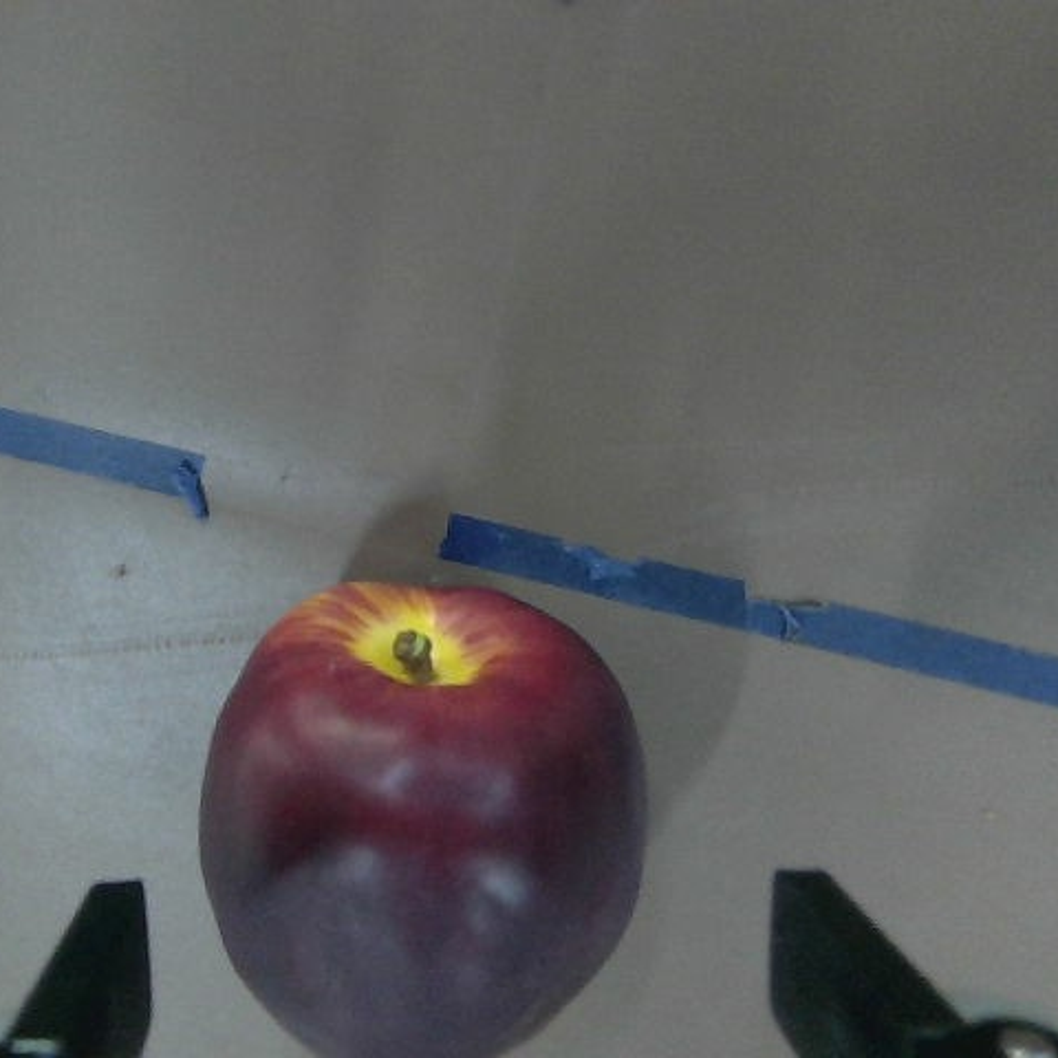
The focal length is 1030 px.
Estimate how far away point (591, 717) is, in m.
0.162
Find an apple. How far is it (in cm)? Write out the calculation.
Location: (424, 803)
Edge pixels: (201, 819), (642, 819)
Apparent span = 642 - 201 = 441 px
True span ≈ 7.1 cm
Distance = focal length × true span / apparent span = 1030 × 7.1 / 441 = 16.6 cm
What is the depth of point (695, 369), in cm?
18.9
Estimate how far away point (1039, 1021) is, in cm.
21.5
